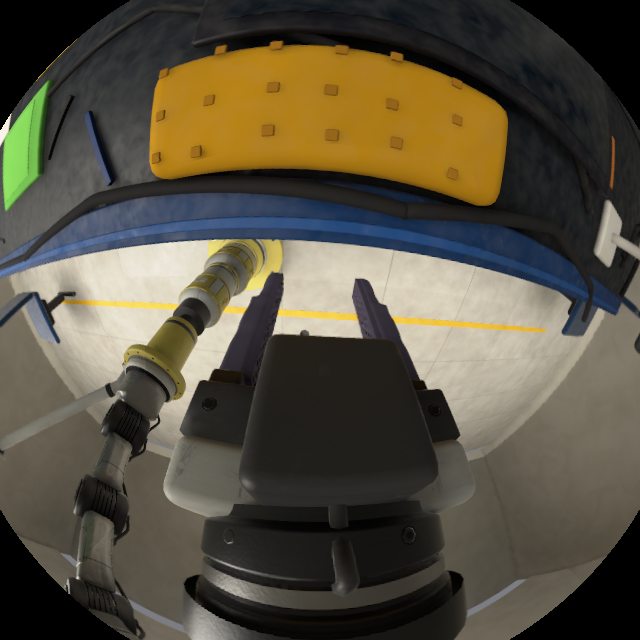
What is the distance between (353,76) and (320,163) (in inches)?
5.16

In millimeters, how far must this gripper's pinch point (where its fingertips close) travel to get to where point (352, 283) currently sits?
1111

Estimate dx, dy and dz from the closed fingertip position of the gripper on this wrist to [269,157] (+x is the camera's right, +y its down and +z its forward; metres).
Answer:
(-0.061, -0.174, 0.054)

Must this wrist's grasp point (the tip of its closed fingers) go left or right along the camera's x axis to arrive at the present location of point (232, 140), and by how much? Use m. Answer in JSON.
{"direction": "left", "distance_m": 0.105}

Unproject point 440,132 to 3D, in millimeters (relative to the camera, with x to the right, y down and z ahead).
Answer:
(154, -240, 185)

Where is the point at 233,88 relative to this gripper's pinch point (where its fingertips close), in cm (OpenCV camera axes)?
(-10.4, -25.6, -1.4)

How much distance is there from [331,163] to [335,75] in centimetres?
12.5

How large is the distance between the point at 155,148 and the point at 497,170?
488 millimetres

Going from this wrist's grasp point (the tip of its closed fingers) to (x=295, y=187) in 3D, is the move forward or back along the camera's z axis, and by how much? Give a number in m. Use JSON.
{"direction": "forward", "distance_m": 0.108}

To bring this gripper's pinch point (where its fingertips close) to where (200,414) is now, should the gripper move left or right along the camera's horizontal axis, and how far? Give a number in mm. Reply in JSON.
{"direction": "left", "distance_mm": 32}

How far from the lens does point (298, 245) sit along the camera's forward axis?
1.12 metres

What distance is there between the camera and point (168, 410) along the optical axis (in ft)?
6.94

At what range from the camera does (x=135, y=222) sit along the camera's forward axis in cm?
29.1

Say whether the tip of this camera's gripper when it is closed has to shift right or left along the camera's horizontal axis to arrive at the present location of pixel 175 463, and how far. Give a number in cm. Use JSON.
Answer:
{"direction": "left", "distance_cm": 3.4}

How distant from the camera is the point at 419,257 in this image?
115.0 cm

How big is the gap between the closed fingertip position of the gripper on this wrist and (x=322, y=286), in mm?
1102

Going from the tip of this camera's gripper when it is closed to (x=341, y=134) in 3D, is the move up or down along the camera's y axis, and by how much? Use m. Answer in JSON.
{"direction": "up", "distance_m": 0.191}

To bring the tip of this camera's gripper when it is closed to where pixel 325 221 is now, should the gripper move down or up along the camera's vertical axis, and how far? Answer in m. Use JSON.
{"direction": "up", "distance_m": 0.122}

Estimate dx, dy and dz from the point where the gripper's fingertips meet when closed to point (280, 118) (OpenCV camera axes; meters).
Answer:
(-0.045, -0.210, 0.018)

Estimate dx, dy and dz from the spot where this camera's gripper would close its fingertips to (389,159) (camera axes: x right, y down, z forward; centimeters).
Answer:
(8.6, -17.1, 5.0)
